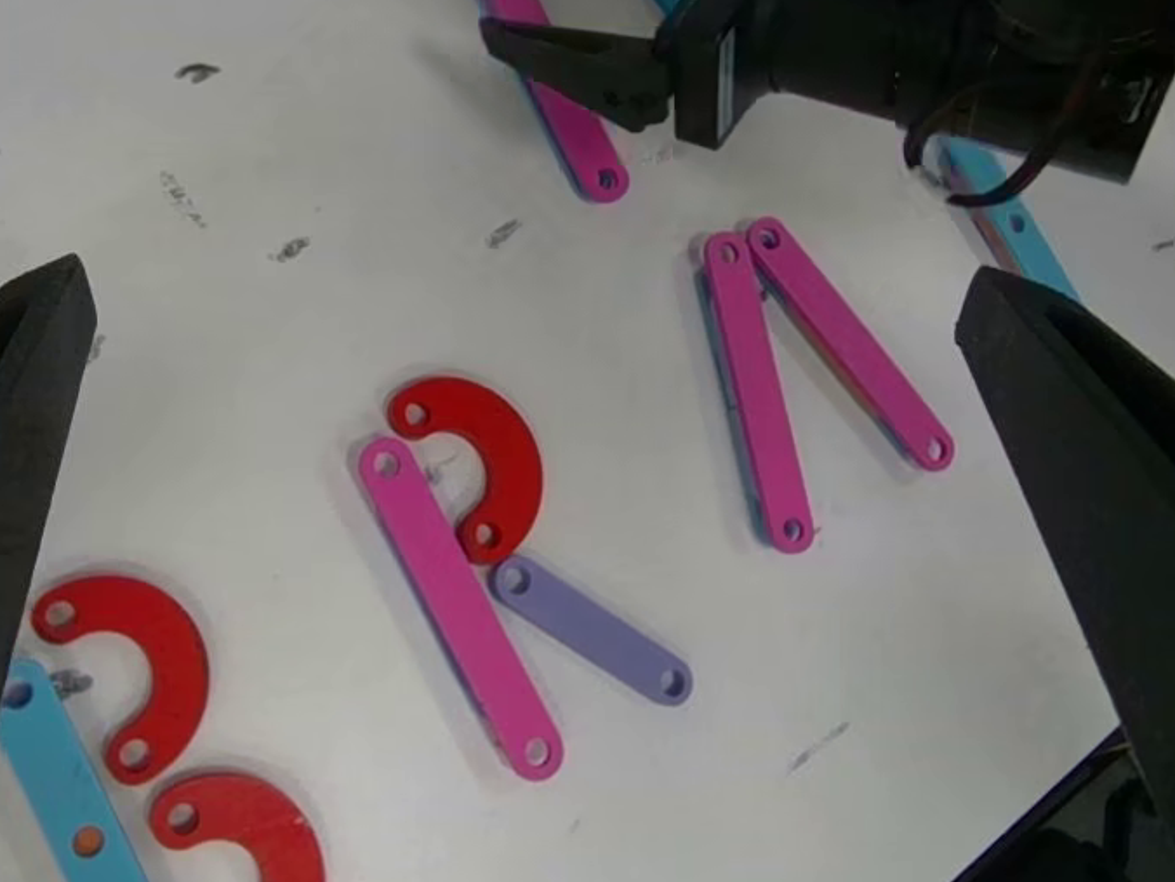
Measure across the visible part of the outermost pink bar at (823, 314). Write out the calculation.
Real size ≈ 13.2 cm
Edge pixels: (751, 225), (946, 465)
Size in pixels = sqrt((946 - 751)^2 + (465 - 225)^2) = 309 px
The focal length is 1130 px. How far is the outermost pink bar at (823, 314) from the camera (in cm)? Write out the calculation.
Distance = focal length * real size / size in pixels = 1130 * 13.2 / 309 = 48.3 cm
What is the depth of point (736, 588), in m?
0.438
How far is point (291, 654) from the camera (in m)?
0.383
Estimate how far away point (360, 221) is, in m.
0.427
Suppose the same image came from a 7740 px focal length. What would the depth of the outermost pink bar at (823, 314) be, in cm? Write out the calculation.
Distance = focal length * real size / size in pixels = 7740 * 13.2 / 309 = 330.6 cm
